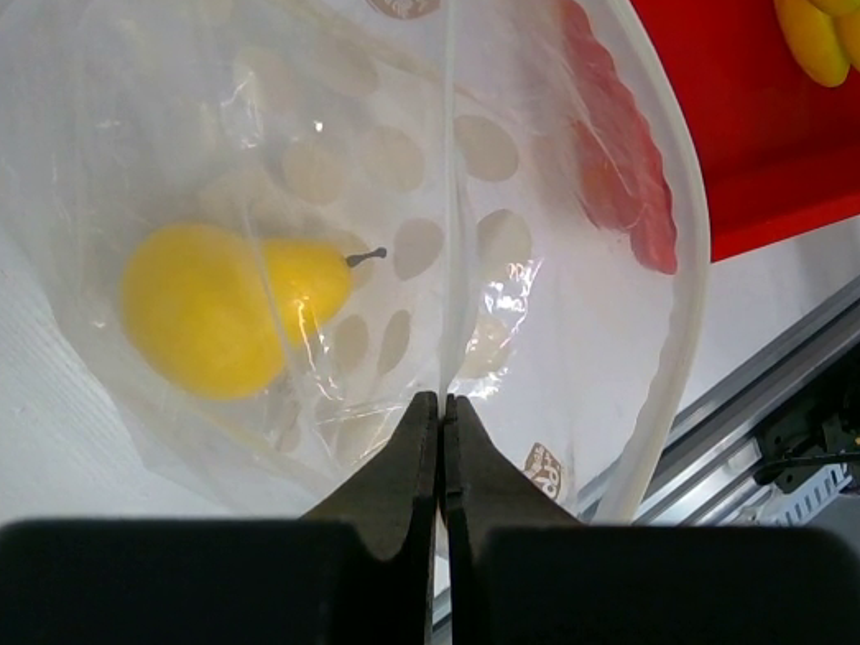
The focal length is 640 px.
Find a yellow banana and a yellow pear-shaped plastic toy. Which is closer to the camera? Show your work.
Yellow banana: at (808, 28), depth ≈ 37.0 cm
Yellow pear-shaped plastic toy: at (212, 300), depth ≈ 28.0 cm
Compare the depths: 28.0 < 37.0
Closer: yellow pear-shaped plastic toy
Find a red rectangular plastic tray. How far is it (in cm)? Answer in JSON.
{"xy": [798, 155], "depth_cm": 42.3}
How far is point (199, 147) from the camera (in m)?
0.287
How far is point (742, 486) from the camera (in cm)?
48.5
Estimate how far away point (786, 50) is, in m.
0.399
